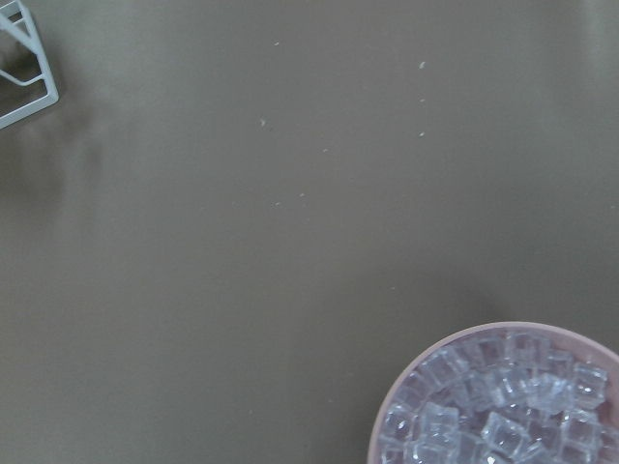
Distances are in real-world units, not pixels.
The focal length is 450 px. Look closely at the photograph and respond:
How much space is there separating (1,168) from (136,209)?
0.528 ft

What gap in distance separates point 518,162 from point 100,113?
1.369ft

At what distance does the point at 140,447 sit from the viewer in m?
0.403

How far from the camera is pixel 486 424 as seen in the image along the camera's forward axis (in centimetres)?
31.7

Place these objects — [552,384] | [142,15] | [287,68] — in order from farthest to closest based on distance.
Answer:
[142,15], [287,68], [552,384]

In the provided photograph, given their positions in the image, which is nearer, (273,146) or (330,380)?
(330,380)

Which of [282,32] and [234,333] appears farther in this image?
[282,32]

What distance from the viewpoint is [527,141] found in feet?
1.355

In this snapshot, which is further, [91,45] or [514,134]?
[91,45]

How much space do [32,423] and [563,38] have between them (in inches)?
24.39

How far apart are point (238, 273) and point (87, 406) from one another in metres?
0.185

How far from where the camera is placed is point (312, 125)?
439mm

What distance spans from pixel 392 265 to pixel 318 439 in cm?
16.4

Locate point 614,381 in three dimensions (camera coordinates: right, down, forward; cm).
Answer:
(20.5, 9.9, 30.1)

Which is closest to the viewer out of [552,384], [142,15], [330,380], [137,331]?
[552,384]

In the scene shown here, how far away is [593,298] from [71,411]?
477 millimetres

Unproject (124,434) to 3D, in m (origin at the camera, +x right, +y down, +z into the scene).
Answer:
(-0.168, 0.181, 0.407)

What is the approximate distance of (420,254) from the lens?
0.405 m

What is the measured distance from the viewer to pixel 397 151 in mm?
425

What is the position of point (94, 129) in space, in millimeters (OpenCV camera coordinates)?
(-223, -109, 465)

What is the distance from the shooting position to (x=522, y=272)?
393mm

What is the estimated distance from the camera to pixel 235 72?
18.05 inches

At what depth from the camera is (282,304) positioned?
41.1 cm
